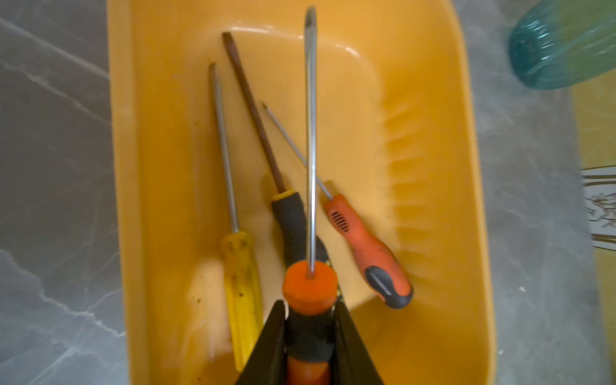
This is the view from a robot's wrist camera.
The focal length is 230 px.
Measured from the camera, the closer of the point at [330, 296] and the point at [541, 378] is the point at [330, 296].
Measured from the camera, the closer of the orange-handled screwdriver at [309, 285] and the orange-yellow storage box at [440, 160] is the orange-handled screwdriver.
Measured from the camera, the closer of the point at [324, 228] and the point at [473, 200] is the point at [473, 200].
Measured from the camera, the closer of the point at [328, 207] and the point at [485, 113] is the point at [328, 207].
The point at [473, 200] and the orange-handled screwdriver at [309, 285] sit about 0.110m from each other.
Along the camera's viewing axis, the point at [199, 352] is 0.129m out.
